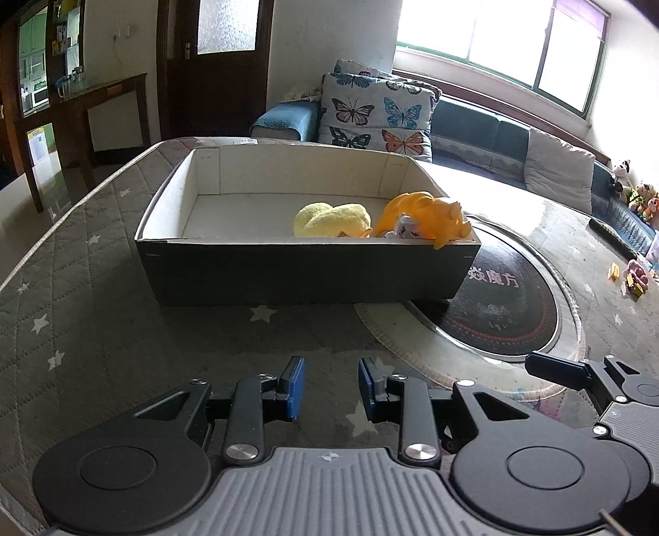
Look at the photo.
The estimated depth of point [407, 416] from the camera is 0.08 m.
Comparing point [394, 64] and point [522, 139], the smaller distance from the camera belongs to point [522, 139].
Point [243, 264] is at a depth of 0.21 m.
